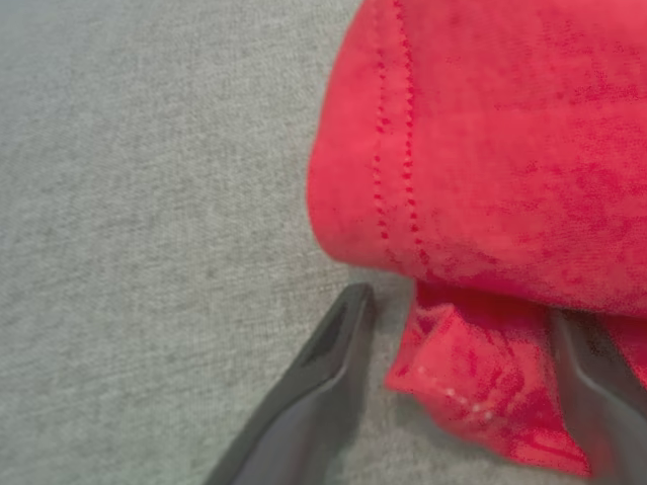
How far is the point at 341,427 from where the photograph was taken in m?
0.082

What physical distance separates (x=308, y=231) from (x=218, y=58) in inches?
3.21

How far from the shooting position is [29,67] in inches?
7.68

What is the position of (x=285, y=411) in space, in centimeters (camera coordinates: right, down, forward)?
(-0.5, 2.5, 7.4)

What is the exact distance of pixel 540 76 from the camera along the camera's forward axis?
0.235 ft

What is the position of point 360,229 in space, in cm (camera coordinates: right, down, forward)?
(0.6, -0.2, 8.0)

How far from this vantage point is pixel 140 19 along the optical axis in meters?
0.201

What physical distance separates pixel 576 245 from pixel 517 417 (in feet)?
0.100

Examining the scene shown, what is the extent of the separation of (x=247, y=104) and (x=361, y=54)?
6.9 centimetres

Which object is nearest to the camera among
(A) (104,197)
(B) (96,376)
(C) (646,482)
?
(C) (646,482)

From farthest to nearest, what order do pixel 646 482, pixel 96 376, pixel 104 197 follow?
pixel 104 197 > pixel 96 376 > pixel 646 482

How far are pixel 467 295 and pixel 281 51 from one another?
10.8cm

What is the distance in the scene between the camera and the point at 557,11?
7.2cm

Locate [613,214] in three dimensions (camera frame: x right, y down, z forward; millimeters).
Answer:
(42, -5, 65)

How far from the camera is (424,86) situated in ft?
0.259

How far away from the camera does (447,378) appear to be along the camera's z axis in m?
0.076

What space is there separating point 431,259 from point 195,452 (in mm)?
54

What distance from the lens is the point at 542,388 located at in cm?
7.7

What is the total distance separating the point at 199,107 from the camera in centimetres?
15.3

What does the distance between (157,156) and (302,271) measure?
0.059 metres

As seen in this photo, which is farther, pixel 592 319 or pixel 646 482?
pixel 592 319

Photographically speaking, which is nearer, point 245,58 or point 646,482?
point 646,482
